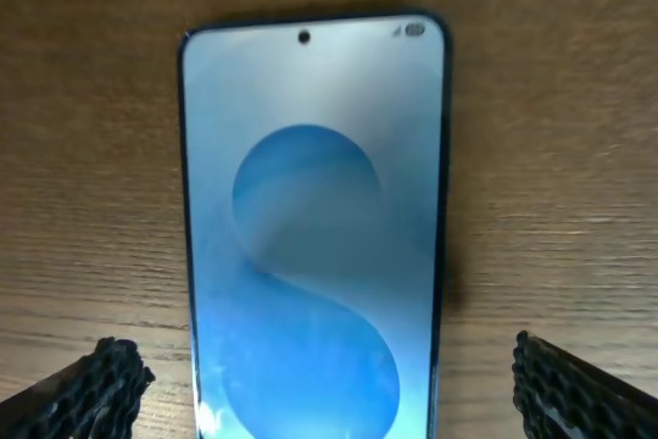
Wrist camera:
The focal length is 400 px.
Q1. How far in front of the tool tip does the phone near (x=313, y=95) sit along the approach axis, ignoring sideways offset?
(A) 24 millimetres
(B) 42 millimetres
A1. B

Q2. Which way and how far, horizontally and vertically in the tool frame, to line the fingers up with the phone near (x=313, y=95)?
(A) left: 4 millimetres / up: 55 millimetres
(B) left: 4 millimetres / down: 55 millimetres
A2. A

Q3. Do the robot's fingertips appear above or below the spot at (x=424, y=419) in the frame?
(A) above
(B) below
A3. A

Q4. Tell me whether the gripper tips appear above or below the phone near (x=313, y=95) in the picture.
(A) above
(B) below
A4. B

